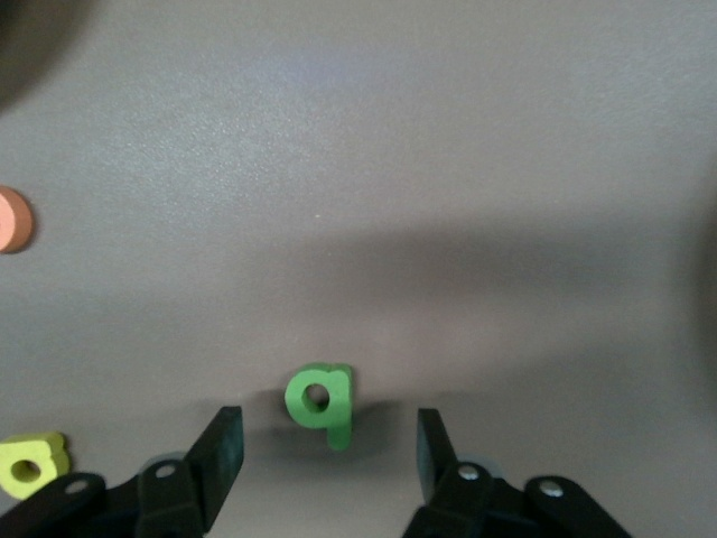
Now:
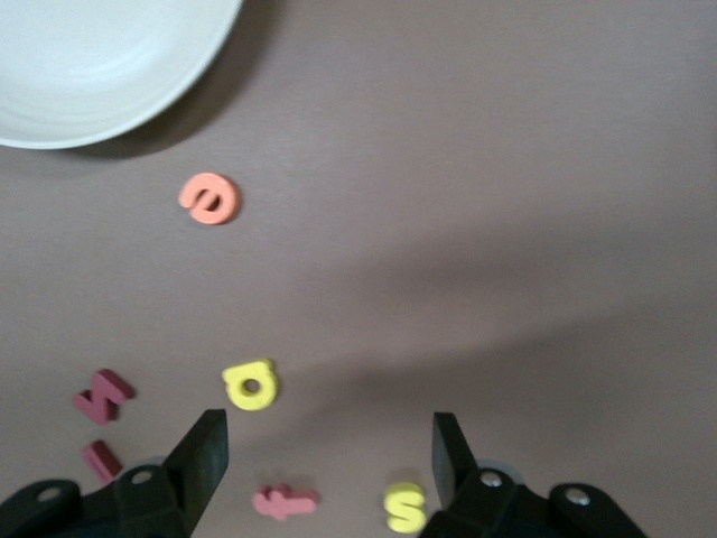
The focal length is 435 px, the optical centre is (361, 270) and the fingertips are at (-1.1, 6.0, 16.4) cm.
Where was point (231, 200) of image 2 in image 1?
[8, 226]
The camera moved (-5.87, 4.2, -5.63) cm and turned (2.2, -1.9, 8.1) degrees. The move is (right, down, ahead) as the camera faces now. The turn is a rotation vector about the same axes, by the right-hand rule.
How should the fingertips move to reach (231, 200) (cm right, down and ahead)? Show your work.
In image 1: (8, 226)
Lens distortion: small
Corrected for the turn = (8, 226) rotated by (-2.2, 1.9, -8.1) degrees = (30, 291)
Parallax in x = 30 - 231 = -201 px
Pixels from centre = 30 - 361 = -331 px
Depth = (focal length * move right - pixels from centre * move ahead) / parallax = (435 * (-5.87) - (-331) * (-5.63)) / (-201) = (-2553.45 - 1863.53) / (-201) = -4416.98 / (-201) = 22.0 cm
Right of the camera = (x - centre x) * depth / focal length = (231 - 361) * 22.0 / 435 = -6.6 cm
Down from the camera = (y - centre y) * depth / focal length = (200 - 270) * 22.0 / 435 = -3.5 cm
Offset = (right, down, depth) - fingertips = (-6.6, -3.5, 22.0) - (-1.1, 6.0, 16.4) = (-5.5, -9.5, 5.6) cm
Is that point where the fingertips would close? no
